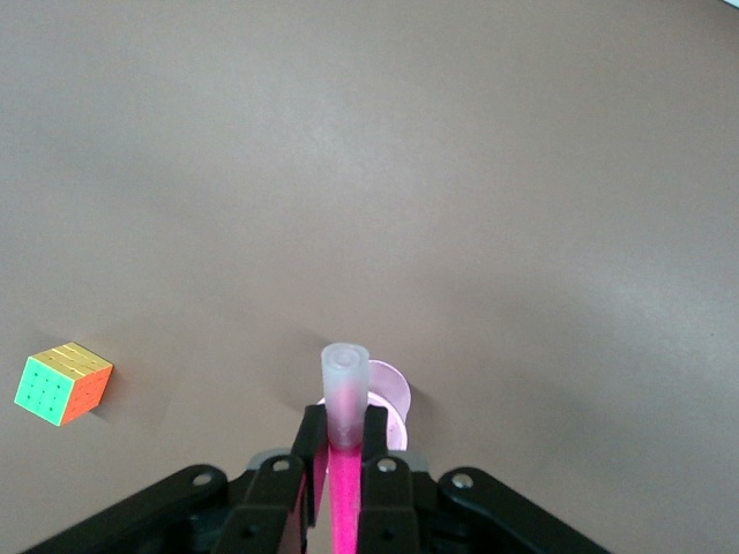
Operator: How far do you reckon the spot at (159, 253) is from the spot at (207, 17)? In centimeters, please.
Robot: 25.2 cm
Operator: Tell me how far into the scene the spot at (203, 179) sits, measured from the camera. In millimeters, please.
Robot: 479 mm
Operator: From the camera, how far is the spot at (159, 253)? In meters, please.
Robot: 0.499 m
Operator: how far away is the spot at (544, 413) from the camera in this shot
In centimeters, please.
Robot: 46.2 cm
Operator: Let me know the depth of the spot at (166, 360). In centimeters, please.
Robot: 51.6 cm
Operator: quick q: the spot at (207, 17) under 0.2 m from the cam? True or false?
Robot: false
